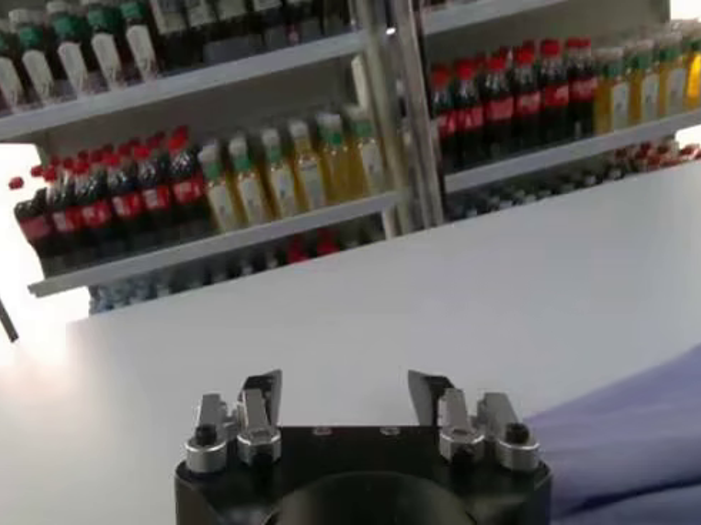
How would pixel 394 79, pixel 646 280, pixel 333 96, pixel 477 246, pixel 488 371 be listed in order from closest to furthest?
pixel 488 371
pixel 646 280
pixel 477 246
pixel 394 79
pixel 333 96

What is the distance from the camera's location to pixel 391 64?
0.967 metres

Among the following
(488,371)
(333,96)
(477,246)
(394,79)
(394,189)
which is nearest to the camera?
(488,371)

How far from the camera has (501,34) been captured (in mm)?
1397

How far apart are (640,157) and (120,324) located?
1.418 m

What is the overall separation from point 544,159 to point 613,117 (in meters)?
0.204

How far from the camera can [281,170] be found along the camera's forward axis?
1083 mm

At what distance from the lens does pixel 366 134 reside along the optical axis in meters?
1.101

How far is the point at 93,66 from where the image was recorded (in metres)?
0.977

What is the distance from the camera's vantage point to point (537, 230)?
542mm

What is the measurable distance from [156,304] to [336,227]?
0.815 m

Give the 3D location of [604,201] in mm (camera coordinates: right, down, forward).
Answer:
(304, -73, 581)

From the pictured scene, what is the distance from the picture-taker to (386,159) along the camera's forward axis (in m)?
1.122

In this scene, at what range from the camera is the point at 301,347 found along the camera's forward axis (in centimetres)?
41.1

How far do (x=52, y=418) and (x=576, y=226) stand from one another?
1.805 feet

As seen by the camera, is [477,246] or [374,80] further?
[374,80]

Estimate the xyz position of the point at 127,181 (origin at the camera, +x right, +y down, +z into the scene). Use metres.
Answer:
(-0.505, -0.182, 1.030)

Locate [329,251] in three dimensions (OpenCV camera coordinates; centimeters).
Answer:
(-5.6, -2.7, 118.5)

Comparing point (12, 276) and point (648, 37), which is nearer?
point (648, 37)

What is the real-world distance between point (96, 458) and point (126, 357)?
0.480 feet

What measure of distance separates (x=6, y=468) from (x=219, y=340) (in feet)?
0.629

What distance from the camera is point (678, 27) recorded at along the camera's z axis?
49.50 inches
